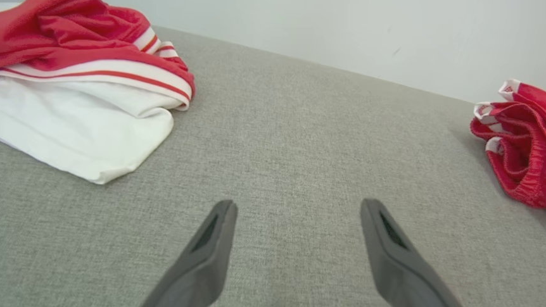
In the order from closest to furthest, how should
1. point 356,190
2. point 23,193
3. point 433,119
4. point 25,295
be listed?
point 25,295 < point 23,193 < point 356,190 < point 433,119

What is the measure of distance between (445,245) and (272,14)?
516 millimetres

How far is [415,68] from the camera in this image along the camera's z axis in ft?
2.12

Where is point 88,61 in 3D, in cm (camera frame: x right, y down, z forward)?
(-12.7, -6.3, 22.1)

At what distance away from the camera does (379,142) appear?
0.27 metres

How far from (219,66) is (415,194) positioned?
0.727 feet

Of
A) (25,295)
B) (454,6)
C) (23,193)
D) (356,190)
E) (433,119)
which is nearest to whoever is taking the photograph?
(25,295)

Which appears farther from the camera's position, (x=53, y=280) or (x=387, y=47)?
(x=387, y=47)

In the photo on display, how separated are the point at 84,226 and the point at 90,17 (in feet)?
0.57

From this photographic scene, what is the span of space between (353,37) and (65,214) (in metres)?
0.58

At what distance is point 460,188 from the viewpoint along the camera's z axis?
0.24 m

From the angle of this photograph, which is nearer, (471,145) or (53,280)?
(53,280)

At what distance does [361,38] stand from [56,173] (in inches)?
22.67

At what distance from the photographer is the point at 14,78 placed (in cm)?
22.0

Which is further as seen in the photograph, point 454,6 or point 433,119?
point 454,6

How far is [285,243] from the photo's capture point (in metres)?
0.17

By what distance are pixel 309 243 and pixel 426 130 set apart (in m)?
0.20

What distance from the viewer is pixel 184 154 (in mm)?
206

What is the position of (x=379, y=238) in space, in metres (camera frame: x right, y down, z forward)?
(0.028, 0.023, 0.081)

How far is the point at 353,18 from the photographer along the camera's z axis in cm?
58.7

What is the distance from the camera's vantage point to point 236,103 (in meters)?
0.27

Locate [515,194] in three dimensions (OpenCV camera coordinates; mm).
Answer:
(199, 34, 242)

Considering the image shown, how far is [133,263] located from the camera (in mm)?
151
